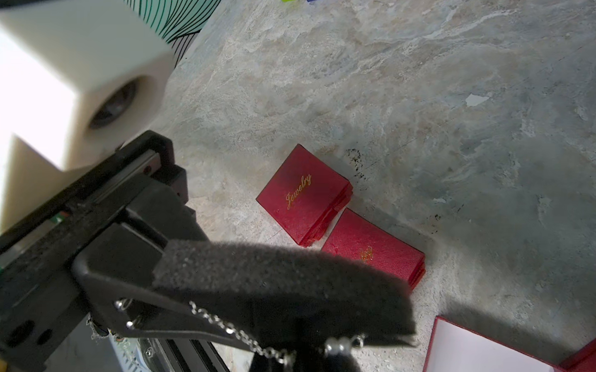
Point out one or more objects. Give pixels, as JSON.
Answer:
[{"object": "necklace", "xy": [235, 332]}]

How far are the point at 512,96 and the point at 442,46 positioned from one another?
3.93 inches

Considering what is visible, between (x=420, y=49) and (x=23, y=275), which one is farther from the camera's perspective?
(x=420, y=49)

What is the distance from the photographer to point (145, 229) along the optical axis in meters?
0.111

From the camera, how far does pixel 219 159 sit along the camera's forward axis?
44.2cm

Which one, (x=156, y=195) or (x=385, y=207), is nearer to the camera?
(x=156, y=195)

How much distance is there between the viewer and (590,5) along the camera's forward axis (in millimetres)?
307

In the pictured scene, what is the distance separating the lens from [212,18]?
0.603 m

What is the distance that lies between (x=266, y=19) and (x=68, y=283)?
0.529 metres

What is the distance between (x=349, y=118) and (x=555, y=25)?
22.6 centimetres

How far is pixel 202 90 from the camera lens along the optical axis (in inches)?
20.68

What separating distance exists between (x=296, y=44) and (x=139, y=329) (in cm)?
44.5

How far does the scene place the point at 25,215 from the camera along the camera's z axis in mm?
95

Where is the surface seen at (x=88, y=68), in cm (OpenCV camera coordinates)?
(-4.6, -2.4, 5.8)

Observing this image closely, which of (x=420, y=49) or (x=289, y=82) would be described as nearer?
(x=420, y=49)

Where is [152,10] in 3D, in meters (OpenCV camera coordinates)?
(-0.311, -0.350, 0.583)

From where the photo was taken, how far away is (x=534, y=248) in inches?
10.01

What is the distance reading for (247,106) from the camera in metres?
0.457
